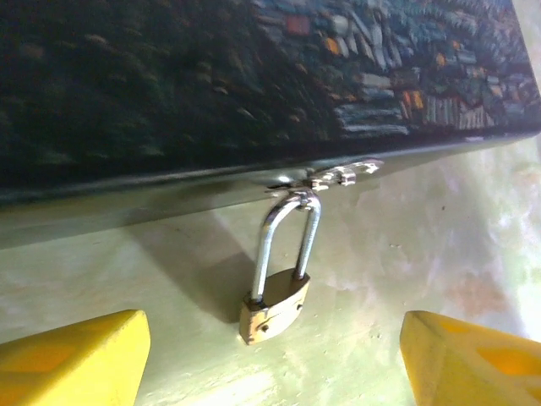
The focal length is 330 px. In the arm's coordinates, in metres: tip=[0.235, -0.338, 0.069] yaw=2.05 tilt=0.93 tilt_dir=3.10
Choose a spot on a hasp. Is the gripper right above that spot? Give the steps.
Hasp: at (330, 177)
Spot straight below the gripper: (204, 301)
Offset right in the image ≈ 0.000 m
Offset up in the image ≈ 0.032 m
Image right, in the arm's axes = (cos(yaw), sin(yaw)) = (cos(2.05), sin(2.05)) = (-0.461, 0.887)
Image up, in the arm's axes = (-sin(yaw), cos(yaw)) = (-0.887, -0.461)
Move = offset right * image right + offset up * image up = 0.000 * (-0.461, 0.887) + 0.032 * (-0.887, -0.461) = (-0.028, -0.015) m
New position = tip + move = (0.235, -0.338) + (-0.028, -0.015) = (0.207, -0.353) m
Distance to move = sqrt((-0.028)^2 + (-0.015)^2) = 0.032 m
Lined up (within 0.02 m)? 0.032 >= 0.02, so no
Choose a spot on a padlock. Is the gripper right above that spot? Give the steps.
Padlock: at (275, 304)
Spot straight below the gripper: (204, 301)
Offset right in the image ≈ 0.018 m
Offset up in the image ≈ 0.000 m
Image right, in the arm's axes = (cos(yaw), sin(yaw)) = (cos(2.05), sin(2.05)) = (-0.461, 0.887)
Image up, in the arm's axes = (-sin(yaw), cos(yaw)) = (-0.887, -0.461)
Move = offset right * image right + offset up * image up = 0.018 * (-0.461, 0.887) + 0.000 * (-0.887, -0.461) = (-0.008, 0.016) m
New position = tip + move = (0.235, -0.338) + (-0.008, 0.016) = (0.227, -0.322) m
Distance to move = sqrt((-0.008)^2 + 0.016^2) = 0.018 m
Lined up (within 0.02 m)? 0.018 < 0.02, so yes
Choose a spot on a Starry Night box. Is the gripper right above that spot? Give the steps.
Starry Night box: at (211, 85)
Spot straight below the gripper: (204, 301)
Offset right in the image ≈ -0.036 m (measured in the arm's xy plane; from this camera angle, the point appears right of the landing spot)
Offset up in the image ≈ 0.040 m
Image right, in the arm's axes = (cos(yaw), sin(yaw)) = (cos(2.05), sin(2.05)) = (-0.461, 0.887)
Image up, in the arm's axes = (-sin(yaw), cos(yaw)) = (-0.887, -0.461)
Move = offset right * image right + offset up * image up = -0.036 * (-0.461, 0.887) + 0.040 * (-0.887, -0.461) = (-0.019, -0.050) m
New position = tip + move = (0.235, -0.338) + (-0.019, -0.050) = (0.216, -0.388) m
Distance to move = sqrt((-0.019)^2 + (-0.050)^2) = 0.053 m
Lined up (within 0.02 m)? 0.053 >= 0.02, so no
